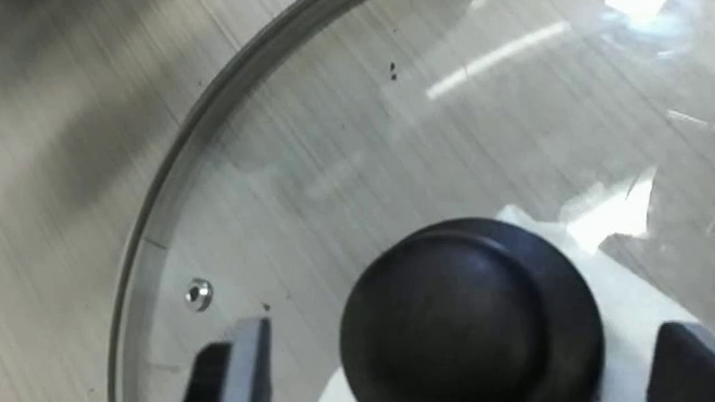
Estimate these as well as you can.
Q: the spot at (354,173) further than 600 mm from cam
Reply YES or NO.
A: NO
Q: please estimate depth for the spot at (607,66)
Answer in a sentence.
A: The spot at (607,66) sits 225 mm from the camera.
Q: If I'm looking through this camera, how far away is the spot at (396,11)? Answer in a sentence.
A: Seen from the camera, the spot at (396,11) lies at a depth of 254 mm.
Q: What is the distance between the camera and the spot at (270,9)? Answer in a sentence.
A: The spot at (270,9) appears at a camera distance of 283 mm.
